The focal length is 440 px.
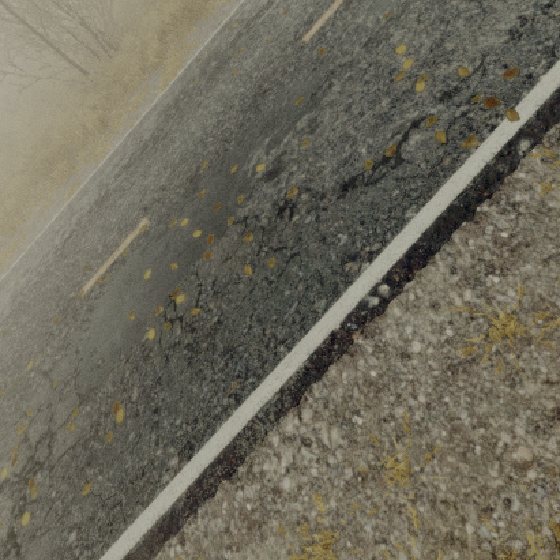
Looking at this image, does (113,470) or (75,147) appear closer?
(113,470)

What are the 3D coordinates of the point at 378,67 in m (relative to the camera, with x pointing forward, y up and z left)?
(4.63, 2.43, -1.12)

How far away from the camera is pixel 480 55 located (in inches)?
150

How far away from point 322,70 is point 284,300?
311cm

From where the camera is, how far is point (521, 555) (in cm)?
257

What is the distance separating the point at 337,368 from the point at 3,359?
629 cm

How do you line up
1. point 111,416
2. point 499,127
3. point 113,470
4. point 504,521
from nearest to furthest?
point 504,521 < point 499,127 < point 113,470 < point 111,416

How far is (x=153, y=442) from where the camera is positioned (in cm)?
463

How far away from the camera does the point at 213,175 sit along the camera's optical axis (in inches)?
232

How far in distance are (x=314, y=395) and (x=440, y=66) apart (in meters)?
3.39

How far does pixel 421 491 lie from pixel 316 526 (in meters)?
0.86

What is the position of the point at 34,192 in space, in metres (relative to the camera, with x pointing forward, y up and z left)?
(12.13, 2.44, 6.60)

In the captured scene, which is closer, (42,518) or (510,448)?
(510,448)

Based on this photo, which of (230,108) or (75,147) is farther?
(75,147)

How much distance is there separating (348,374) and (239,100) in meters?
4.55

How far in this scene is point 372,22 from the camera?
502cm

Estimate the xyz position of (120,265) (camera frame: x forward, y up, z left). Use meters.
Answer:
(6.47, 0.26, 2.26)

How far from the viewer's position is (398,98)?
4.26 metres

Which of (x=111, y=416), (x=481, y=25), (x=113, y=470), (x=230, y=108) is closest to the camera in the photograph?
(x=481, y=25)

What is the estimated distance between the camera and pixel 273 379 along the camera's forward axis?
4.00 metres

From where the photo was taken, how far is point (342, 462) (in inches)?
136

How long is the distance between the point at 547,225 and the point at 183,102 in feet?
21.9

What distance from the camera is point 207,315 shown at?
483 centimetres
